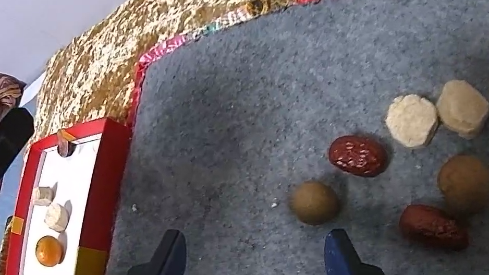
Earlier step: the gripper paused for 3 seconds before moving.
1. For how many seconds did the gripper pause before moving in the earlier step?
The gripper paused for 3 seconds.
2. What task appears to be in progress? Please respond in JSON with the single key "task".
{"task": "sorting small food items from the grey surface into the box"}
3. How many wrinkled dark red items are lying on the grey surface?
There are two wrinkled dark red items on the grey surface.
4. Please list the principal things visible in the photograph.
Red-edged box, dried red fruits, brown round items, pale chunks, orange round item, grey surface, gold fabric, gripper fingers
5. What's the actual width across the brown round fruit at (x=315, y=203)? A rough figure will do. Write numbers in words.
Twenty-two millimetres.
